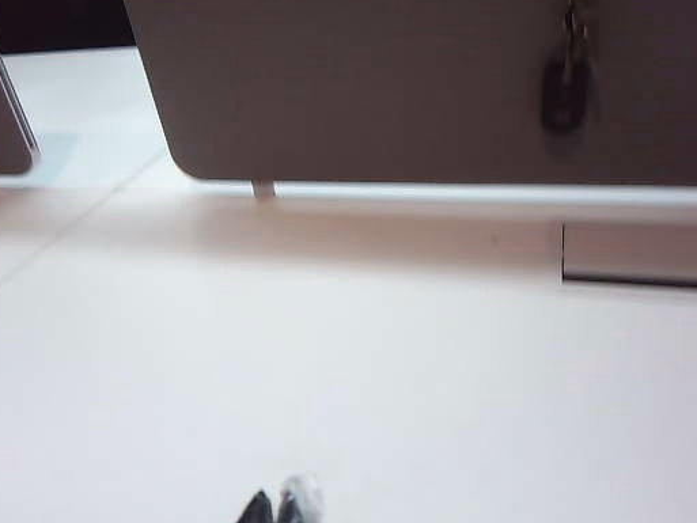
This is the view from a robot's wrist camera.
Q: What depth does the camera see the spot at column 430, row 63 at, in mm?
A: approximately 550 mm
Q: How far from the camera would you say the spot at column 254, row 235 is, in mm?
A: approximately 625 mm
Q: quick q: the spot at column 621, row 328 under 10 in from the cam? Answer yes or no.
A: no
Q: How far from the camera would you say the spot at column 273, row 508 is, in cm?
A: approximately 34.9 cm
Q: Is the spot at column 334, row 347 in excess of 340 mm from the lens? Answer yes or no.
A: yes
